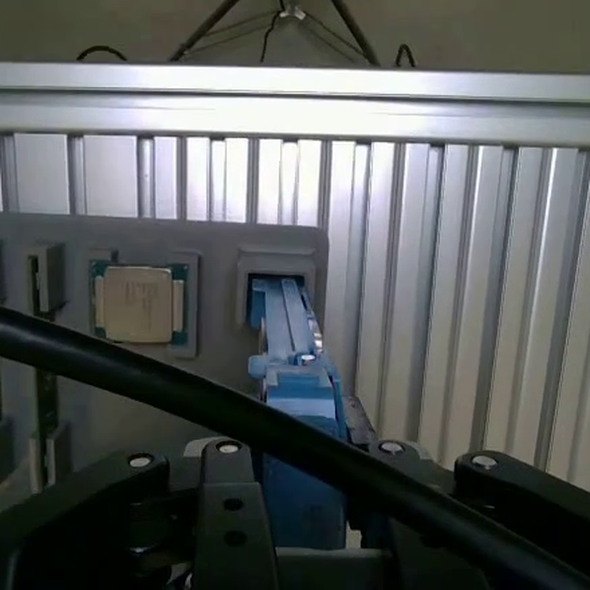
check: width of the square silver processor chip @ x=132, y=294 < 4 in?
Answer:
Yes
